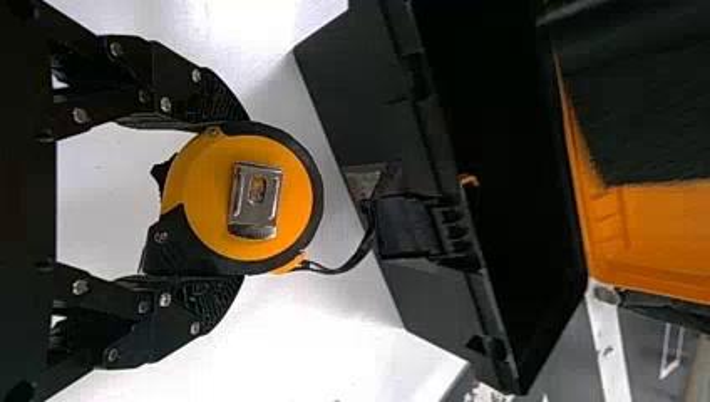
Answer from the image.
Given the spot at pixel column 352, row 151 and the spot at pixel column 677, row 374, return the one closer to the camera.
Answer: The spot at pixel column 352, row 151
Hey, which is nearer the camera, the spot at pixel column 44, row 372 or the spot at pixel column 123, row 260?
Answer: The spot at pixel column 44, row 372
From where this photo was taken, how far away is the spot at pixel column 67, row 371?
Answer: 3.8 inches
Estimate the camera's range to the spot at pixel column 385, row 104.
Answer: 10.0 inches
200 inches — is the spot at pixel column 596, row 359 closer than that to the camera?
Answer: Yep
